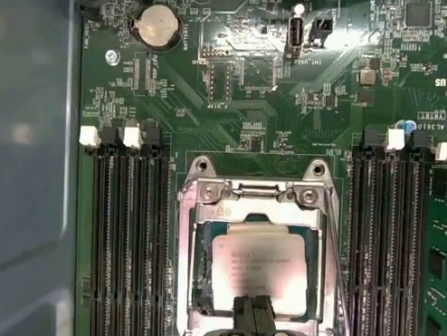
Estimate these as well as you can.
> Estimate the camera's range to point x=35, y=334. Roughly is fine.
16 centimeters
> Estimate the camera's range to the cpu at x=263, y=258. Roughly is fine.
16 centimeters
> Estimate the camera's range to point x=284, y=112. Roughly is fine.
17 centimeters
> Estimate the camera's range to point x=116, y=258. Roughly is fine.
18 centimeters
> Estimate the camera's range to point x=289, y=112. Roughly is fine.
17 centimeters
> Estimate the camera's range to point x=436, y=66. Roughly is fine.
16 centimeters
